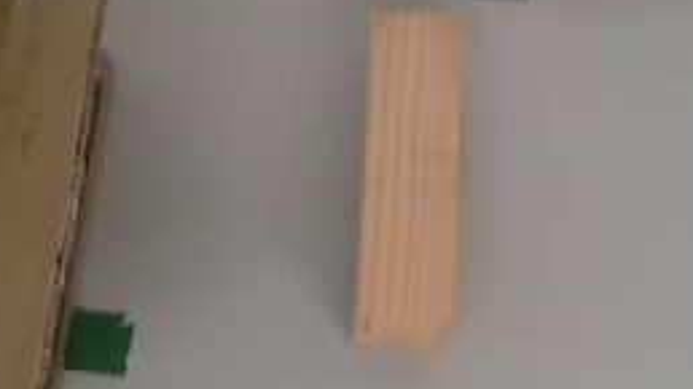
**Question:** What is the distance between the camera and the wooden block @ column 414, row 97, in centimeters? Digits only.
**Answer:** 39.3

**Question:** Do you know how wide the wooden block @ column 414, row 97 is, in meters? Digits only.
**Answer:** 0.034

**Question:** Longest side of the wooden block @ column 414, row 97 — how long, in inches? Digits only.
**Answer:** 4.9

